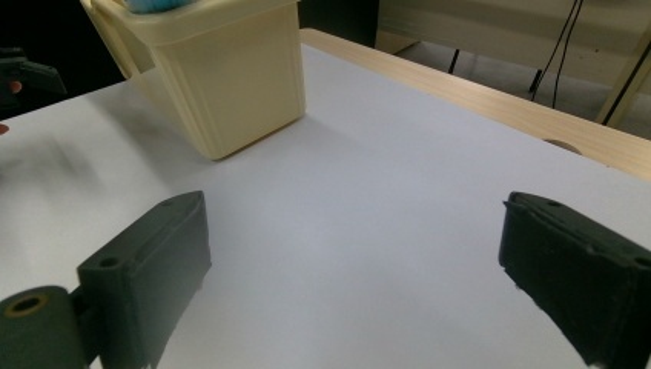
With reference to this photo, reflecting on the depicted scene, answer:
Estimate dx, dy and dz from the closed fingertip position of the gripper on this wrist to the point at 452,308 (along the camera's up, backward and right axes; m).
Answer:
(-0.074, -0.110, 0.077)

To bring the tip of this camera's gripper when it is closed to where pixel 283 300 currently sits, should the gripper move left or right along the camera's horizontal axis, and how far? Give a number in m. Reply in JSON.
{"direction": "left", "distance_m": 0.038}

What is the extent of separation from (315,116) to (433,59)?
1.813 metres

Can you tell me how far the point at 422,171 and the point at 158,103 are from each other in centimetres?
32.7

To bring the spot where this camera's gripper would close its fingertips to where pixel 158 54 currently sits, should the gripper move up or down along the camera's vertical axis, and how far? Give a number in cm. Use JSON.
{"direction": "up", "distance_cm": 11.4}

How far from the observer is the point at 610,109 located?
1.262 meters

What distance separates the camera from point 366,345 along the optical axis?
0.692 ft

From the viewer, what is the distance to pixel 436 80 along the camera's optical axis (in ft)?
1.607

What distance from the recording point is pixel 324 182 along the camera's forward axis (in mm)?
323

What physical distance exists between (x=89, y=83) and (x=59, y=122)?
0.252 metres

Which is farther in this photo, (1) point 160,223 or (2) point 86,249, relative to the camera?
(2) point 86,249

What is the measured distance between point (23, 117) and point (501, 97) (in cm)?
67.3

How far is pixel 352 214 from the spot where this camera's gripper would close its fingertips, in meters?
0.180

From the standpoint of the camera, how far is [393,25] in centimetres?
172.4

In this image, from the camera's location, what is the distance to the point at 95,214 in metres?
0.319

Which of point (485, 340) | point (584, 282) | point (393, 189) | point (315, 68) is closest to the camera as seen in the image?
point (584, 282)

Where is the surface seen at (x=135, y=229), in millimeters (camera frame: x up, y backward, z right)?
(-10, -73, -42)

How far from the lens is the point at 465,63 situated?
1.901 meters

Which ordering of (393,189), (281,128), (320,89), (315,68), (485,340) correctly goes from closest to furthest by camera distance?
(485,340), (393,189), (281,128), (320,89), (315,68)

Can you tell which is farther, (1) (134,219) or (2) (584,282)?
(1) (134,219)

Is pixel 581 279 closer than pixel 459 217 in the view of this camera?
Yes

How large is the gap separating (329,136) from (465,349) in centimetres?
24.7

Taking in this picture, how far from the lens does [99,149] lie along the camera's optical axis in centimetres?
40.0

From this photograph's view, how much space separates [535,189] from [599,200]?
1.87 inches

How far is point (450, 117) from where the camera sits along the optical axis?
1.246 feet

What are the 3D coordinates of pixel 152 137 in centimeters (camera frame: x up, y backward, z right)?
(5.9, -40.8, -21.1)

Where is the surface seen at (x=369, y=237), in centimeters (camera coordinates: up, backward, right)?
(-4.2, -27.1, 3.7)
